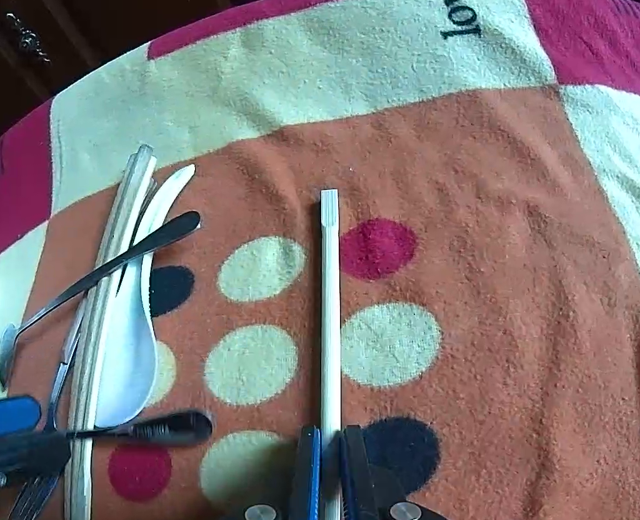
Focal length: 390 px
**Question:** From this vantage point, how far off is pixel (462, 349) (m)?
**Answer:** 0.13

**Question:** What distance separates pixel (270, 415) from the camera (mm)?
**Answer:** 131

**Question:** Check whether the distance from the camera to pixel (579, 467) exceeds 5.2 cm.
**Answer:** yes

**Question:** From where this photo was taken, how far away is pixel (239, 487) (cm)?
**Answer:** 12

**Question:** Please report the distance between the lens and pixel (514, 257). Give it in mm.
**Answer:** 143

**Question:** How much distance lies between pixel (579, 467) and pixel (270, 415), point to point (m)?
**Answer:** 0.11

